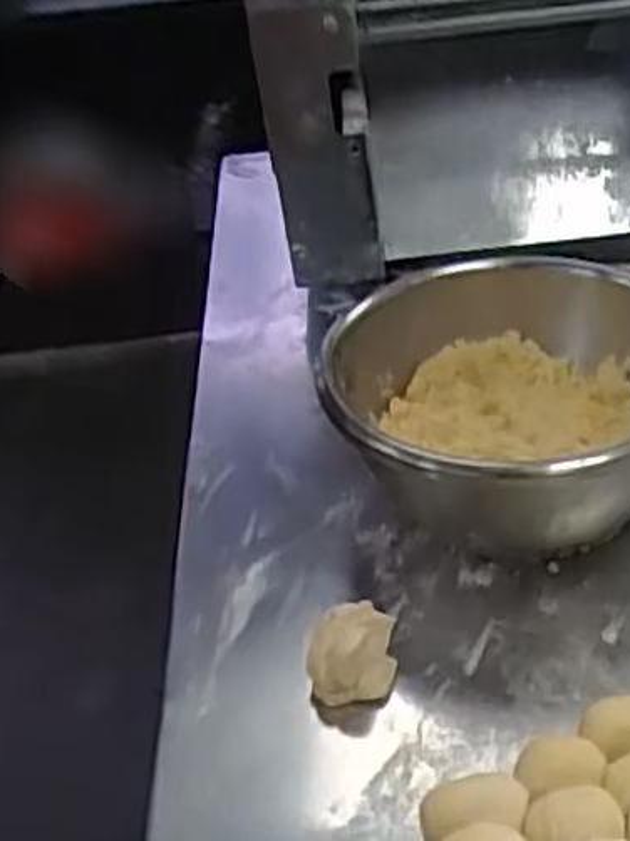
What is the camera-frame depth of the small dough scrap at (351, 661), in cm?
61.9
